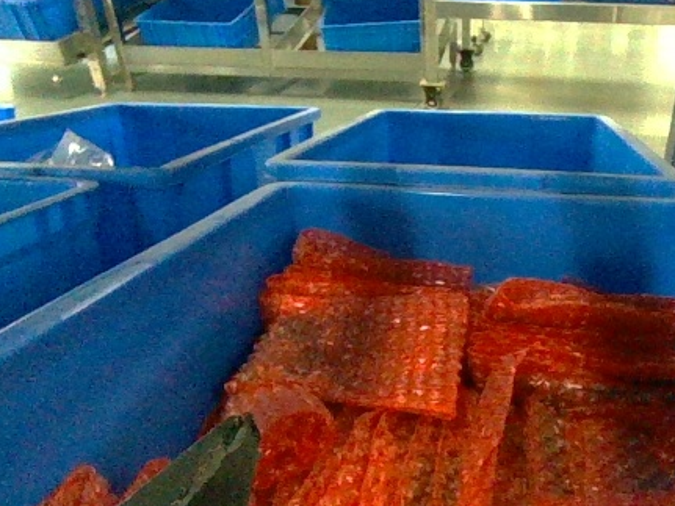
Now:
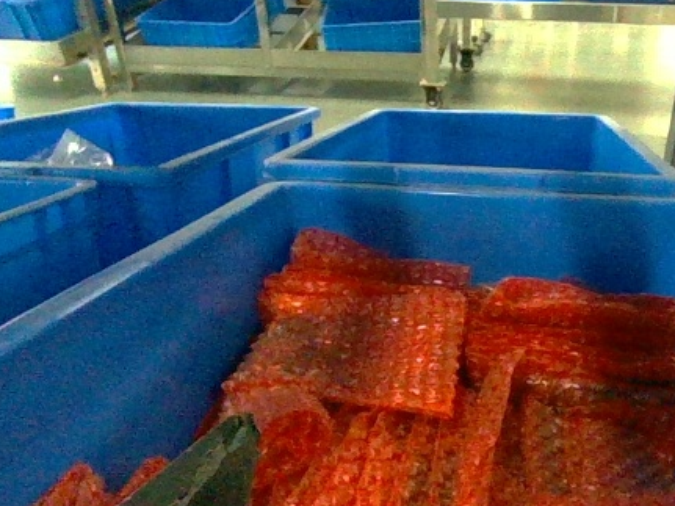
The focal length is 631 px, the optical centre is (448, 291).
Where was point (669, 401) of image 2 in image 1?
[671, 402]
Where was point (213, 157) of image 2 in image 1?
[214, 158]
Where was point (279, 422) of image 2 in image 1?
[282, 423]
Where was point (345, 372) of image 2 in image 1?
[347, 373]
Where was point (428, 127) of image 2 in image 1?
[428, 128]
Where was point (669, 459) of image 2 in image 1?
[671, 460]
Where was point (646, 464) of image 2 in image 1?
[648, 465]
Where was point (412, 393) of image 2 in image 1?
[415, 394]
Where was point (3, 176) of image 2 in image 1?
[4, 176]
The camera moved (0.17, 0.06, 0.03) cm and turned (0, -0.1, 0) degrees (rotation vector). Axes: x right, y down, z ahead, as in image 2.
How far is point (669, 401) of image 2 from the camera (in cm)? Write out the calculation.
Match in image 1: (671, 402)
Lens distortion: small
With the camera's turn undone = (671, 402) rotated by (0, 0.1, 0) degrees = (672, 402)
Shift in x = 672 - 669 = 3 px, too small to triangulate
Depth ≈ 38.6 cm
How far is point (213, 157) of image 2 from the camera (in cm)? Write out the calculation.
Match in image 1: (214, 158)
Lens distortion: small
With the camera's turn undone = (214, 158) rotated by (0, 0.1, 0) degrees = (215, 158)
Shift in x = 215 - 213 = 2 px, too small to triangulate
Depth ≈ 62.5 cm
